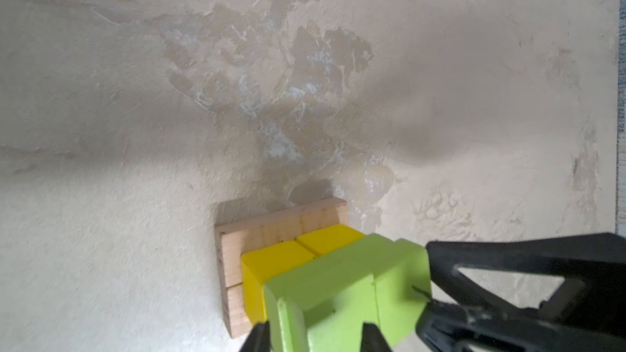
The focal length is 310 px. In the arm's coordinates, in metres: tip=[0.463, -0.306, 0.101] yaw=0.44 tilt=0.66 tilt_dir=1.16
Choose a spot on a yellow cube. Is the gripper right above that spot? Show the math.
Yellow cube: at (268, 262)
Spot straight below the gripper: (296, 296)
Offset right in the image ≈ 0.006 m (measured parallel to the ground, though from here the point appears left of the landing spot)
Offset up in the image ≈ -0.004 m
Image right, in the arm's axes = (cos(yaw), sin(yaw)) = (cos(0.44), sin(0.44)) = (0.905, 0.426)
Image up, in the arm's axes = (-sin(yaw), cos(yaw)) = (-0.426, 0.905)
Move = offset right × image right + offset up × image up = 0.006 × (0.905, 0.426) + (-0.004) × (-0.426, 0.905) = (0.007, -0.001) m
New position = tip + move = (0.463, -0.306) + (0.007, -0.001) = (0.470, -0.307) m
Distance to move = √(0.007² + (-0.001)²) = 0.007 m
Lined up (within 0.02 m)? 0.007 < 0.02, so yes
